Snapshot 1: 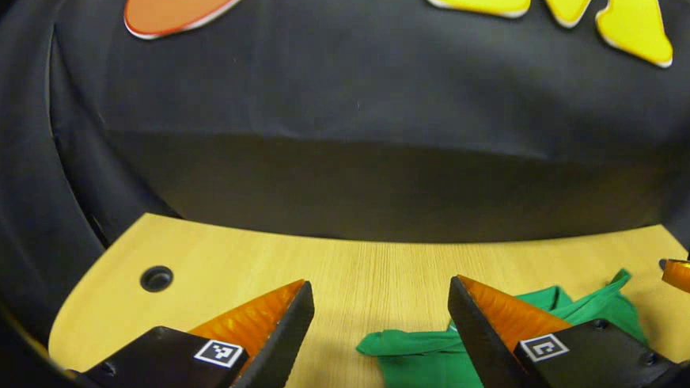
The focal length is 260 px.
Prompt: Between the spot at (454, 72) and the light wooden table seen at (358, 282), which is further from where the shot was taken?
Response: light wooden table seen at (358, 282)

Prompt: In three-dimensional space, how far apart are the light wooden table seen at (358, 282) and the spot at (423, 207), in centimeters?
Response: 13.0

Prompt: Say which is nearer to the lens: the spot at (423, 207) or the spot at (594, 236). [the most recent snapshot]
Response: spot at (423, 207)

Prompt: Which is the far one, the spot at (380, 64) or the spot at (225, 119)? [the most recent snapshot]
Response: spot at (225, 119)

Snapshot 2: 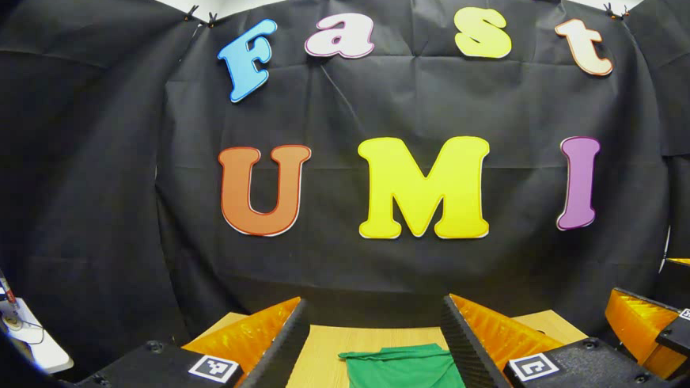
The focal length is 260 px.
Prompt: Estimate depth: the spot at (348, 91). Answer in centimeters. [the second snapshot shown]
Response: 63.9

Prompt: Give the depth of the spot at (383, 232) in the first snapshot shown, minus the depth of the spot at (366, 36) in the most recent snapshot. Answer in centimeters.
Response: -36.9

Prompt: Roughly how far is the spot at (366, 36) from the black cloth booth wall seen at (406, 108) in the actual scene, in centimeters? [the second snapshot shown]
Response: 31.6

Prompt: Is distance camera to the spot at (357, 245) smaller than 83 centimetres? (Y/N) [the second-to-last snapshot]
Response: Y

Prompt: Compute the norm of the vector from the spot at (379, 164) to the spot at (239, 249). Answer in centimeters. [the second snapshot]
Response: 49.5

